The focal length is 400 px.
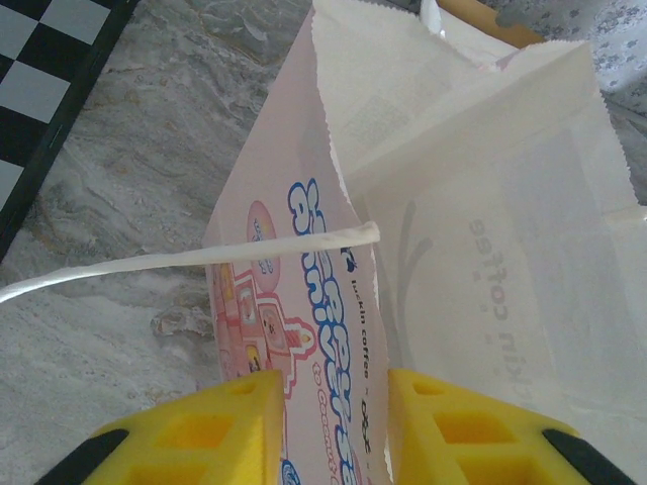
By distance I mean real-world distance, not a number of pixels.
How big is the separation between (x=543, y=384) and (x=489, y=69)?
14.0 centimetres

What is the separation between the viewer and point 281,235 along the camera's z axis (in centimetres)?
13.0

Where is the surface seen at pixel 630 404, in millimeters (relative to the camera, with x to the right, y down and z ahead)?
(115, 62, 150)

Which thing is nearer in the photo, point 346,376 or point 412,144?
point 346,376

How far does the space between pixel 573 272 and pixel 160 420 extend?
16.1 centimetres

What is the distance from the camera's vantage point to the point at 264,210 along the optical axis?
0.14m

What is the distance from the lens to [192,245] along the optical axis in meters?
0.37

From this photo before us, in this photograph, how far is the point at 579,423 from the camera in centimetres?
16.7

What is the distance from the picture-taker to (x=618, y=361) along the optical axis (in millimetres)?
151

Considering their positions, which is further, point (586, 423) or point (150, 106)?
point (150, 106)

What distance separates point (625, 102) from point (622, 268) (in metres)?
0.73

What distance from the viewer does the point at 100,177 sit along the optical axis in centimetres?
34.9

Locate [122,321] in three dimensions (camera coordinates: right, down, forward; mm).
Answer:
(-173, 66, 332)

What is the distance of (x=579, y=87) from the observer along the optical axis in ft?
0.47

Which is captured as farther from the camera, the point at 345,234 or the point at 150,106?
the point at 150,106

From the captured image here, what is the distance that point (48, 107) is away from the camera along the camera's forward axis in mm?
308

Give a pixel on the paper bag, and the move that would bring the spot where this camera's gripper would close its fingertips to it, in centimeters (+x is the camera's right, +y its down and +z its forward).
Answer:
(485,253), offset (7.7, -3.0, 10.5)

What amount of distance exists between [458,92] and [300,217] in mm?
81
